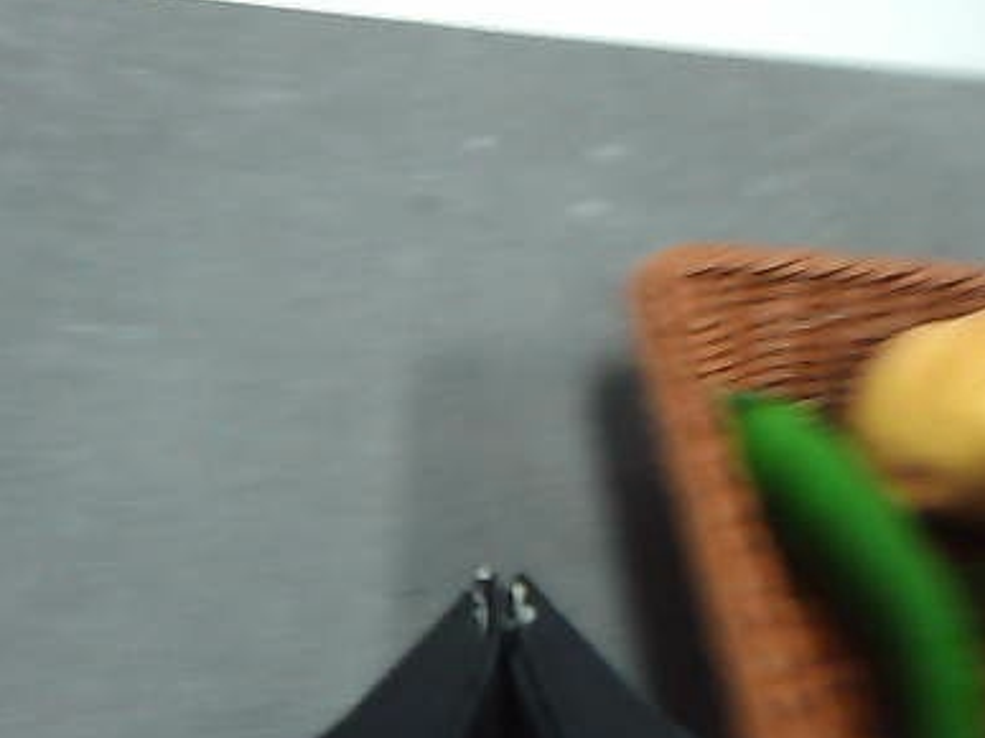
Q: How far does the arm still need to advance before the fingertips are even with the green vegetable near (881, 571)? Roughly is fine. Spell it out.
A: One hundred twenty-nine millimetres.
Q: Do you know how far the fingertips are from the brown wicker basket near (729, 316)? Roughly is fine. Spell it out.
A: Two hundred thirty-nine millimetres.
Q: How far should the hand move laterally to line up with the rounded yellow-brown potato? Roughly is fine. Spell it out.
A: One hundred twenty-one millimetres to the right.
Q: how far left or right do the fingers have to go to be in line with the green vegetable near (881, 571)
Roughly is fine. Spell it out.
A: Ninety-one millimetres to the right.
Q: The rounded yellow-brown potato: still ahead of the fingertips after they advance 100 millimetres in the direction they face?
A: Yes.
